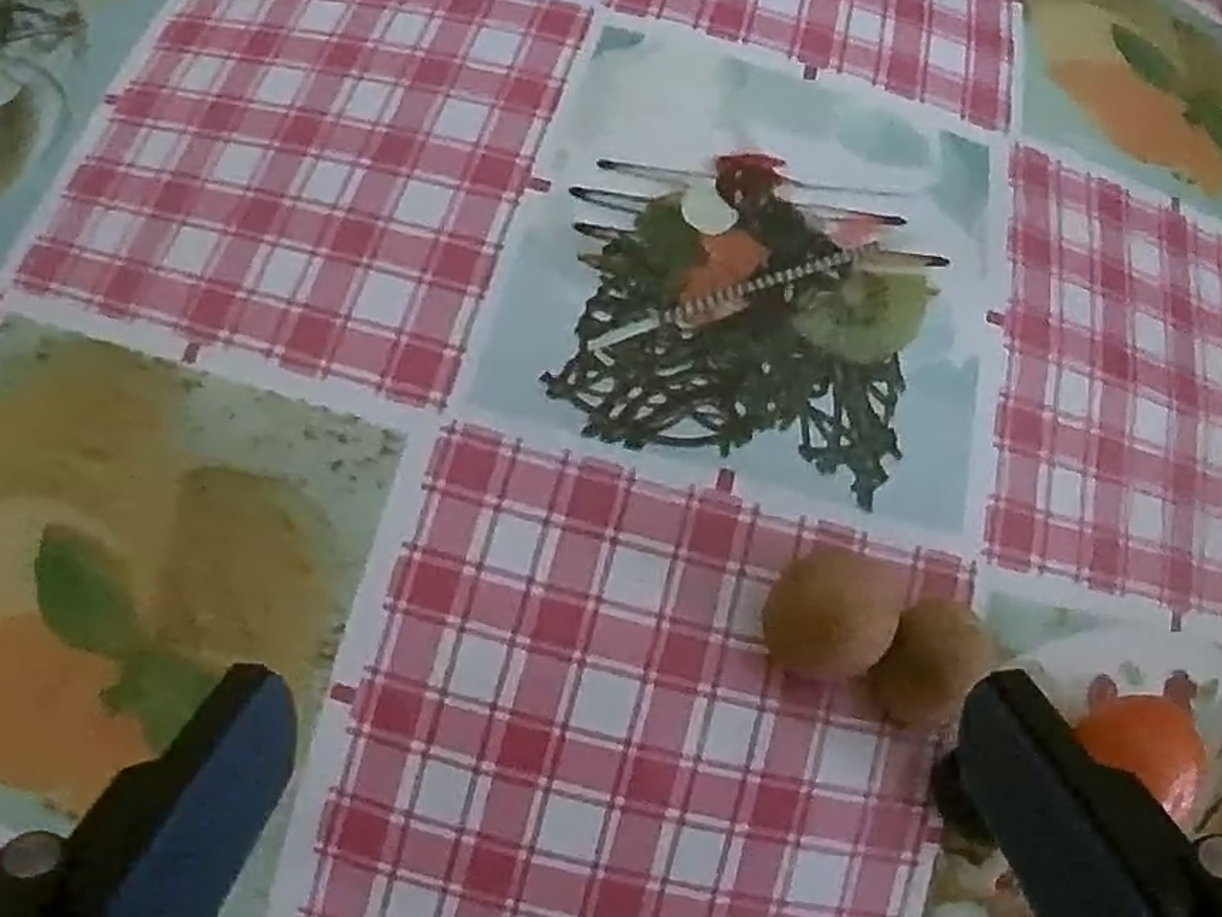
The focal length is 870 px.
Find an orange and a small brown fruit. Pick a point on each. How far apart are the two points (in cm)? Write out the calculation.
Orange: at (1144, 736), depth ≈ 14.5 cm
Small brown fruit: at (829, 613), depth ≈ 15.6 cm
Difference in the image plane ≈ 7.2 cm
Depth difference = 15.6 - 14.5 = 1.1 cm
Straight-line distance = √(difference in the image plane² + depth difference²) = √(7.2² + 1.1²) = 7.3 cm
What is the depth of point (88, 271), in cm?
18.4
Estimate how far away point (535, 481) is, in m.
0.180
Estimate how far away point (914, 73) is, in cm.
22.5
